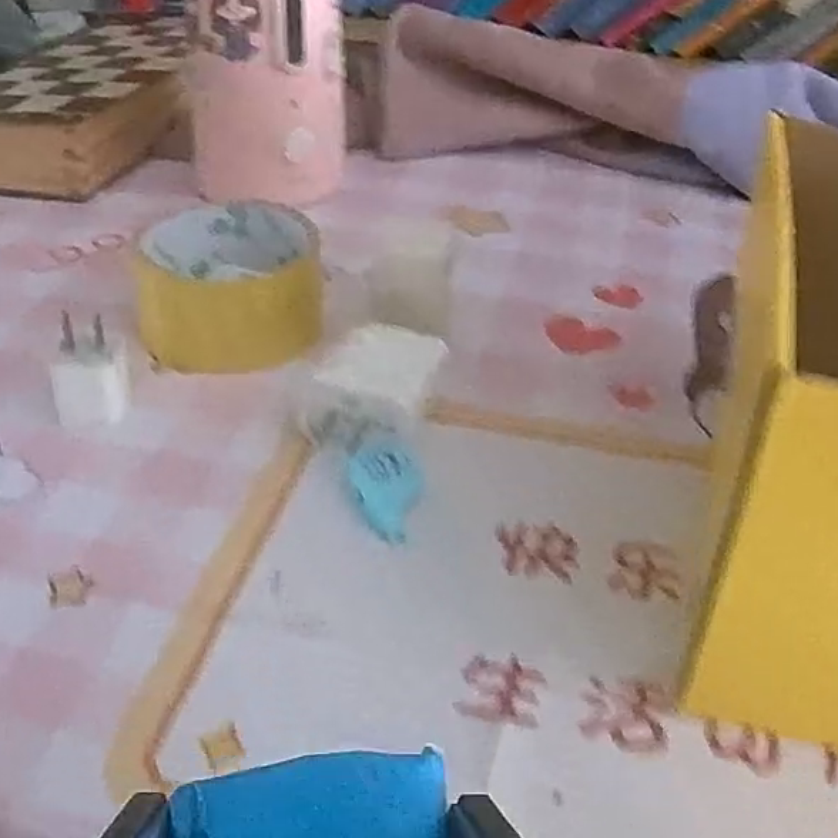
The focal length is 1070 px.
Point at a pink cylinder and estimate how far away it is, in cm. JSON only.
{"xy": [267, 47], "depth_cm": 50.7}
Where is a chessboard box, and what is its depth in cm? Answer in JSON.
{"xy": [43, 111], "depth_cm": 58.5}
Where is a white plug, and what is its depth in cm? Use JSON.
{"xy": [93, 382], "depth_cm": 40.9}
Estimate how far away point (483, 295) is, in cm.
49.6
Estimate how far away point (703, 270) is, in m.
0.520
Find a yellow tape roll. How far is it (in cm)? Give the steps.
Pixel: (228, 290)
Opposite edges: (136, 287), (324, 287)
Apparent size = 324 - 136 = 188 px
Actual size ≈ 8.0 cm
Depth = focal length * actual size / apparent size = 1070 * 8.0 / 188 = 45.5 cm
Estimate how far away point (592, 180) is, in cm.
60.7
